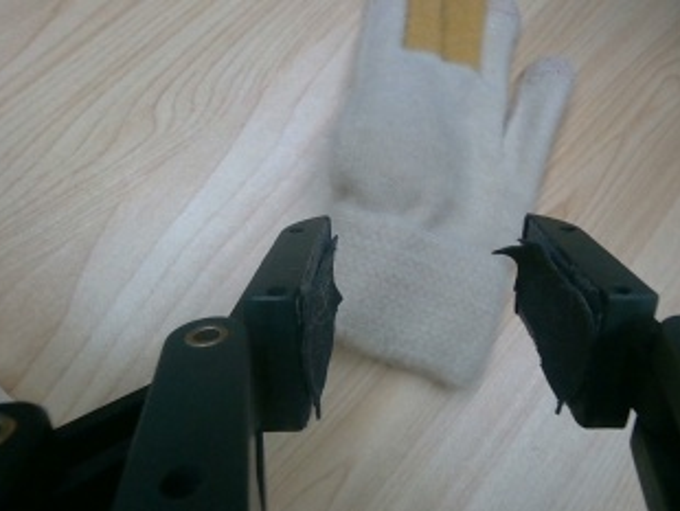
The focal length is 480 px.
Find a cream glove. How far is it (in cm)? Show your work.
Position in the image: (437, 159)
Endpoints: (333, 149), (529, 207)
Span in the image = √((529 - 333)² + (207 - 149)²) = 204 px
Actual span ≈ 8.8 cm
Depth = focal length · actual span / span in the image = 480 · 8.8 / 204 = 20.7 cm
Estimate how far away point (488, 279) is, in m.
0.186
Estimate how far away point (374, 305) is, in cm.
17.1
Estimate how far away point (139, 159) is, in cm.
19.6
